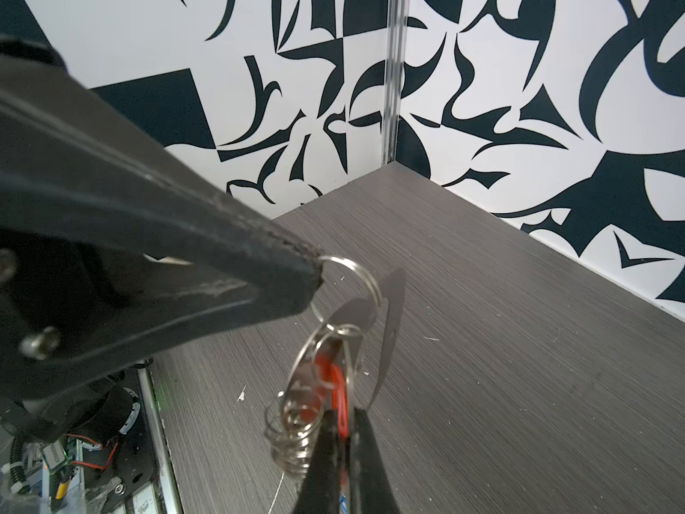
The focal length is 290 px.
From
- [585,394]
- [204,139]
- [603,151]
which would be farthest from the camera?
[204,139]

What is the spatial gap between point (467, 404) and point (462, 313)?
0.464 feet

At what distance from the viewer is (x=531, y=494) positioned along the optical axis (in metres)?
0.32

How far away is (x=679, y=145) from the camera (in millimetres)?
410

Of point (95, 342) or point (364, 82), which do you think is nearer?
point (95, 342)

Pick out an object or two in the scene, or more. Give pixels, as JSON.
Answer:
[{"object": "keyring", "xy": [375, 290]}]

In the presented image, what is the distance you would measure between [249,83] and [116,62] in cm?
21.1

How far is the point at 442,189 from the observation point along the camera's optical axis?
2.431 ft

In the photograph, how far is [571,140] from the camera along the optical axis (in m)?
0.51

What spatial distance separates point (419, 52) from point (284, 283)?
0.79m

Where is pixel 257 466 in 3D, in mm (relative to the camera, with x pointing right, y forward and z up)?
(-103, 346, -238)

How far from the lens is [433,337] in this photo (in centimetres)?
45.2

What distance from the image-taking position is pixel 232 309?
7.5cm

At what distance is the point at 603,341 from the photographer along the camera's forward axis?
0.43m

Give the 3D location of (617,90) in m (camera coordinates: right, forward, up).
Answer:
(0.422, 0.438, 0.238)

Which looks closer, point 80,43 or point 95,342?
point 95,342

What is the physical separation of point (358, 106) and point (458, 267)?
0.47 m

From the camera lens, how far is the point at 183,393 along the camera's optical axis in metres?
0.41
